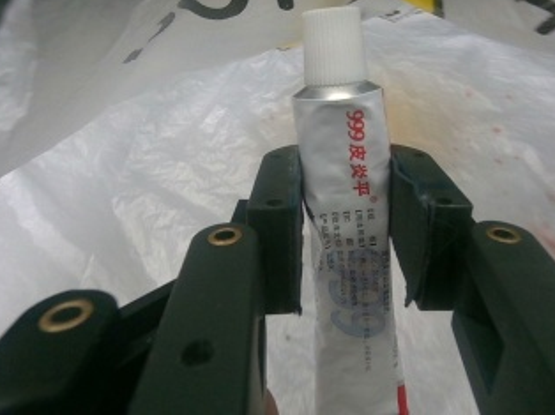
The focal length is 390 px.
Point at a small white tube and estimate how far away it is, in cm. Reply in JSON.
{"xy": [340, 117], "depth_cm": 8.8}
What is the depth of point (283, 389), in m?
0.160
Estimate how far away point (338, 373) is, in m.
0.111
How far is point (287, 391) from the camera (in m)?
0.159
